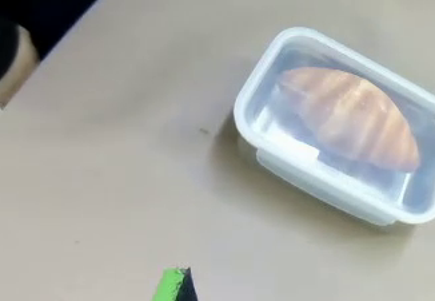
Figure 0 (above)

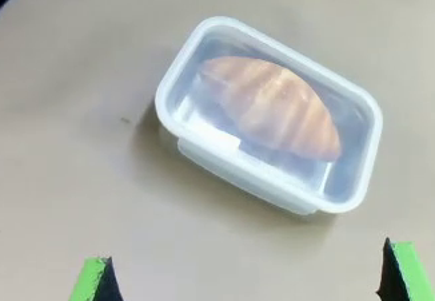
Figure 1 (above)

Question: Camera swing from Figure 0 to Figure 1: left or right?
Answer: right

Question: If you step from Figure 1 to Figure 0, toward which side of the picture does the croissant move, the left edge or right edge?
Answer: right edge

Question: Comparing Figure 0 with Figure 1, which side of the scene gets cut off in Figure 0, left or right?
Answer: right

